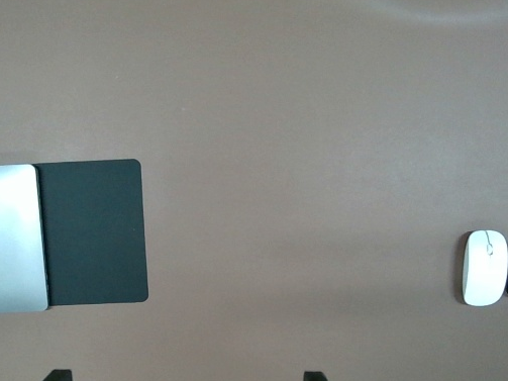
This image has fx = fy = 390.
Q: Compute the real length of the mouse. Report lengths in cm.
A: 11.0 centimetres.
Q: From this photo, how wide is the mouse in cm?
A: 6.0 centimetres.
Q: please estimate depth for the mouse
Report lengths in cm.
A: 55.5 centimetres.
